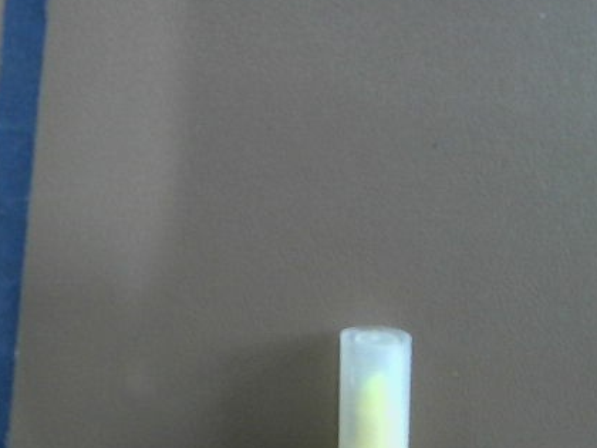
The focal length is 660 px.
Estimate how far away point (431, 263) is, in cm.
15.4
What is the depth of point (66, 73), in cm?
15.1
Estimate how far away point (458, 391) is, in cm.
15.6
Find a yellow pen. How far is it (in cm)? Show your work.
Location: (374, 411)
Endpoints: (339, 425), (408, 426)
Size in pixels = sqrt((408 - 339)^2 + (426 - 425)^2) = 69 px
Real size ≈ 1.6 cm
Depth = focal length * real size / size in pixels = 660 * 1.6 / 69 = 15.3 cm
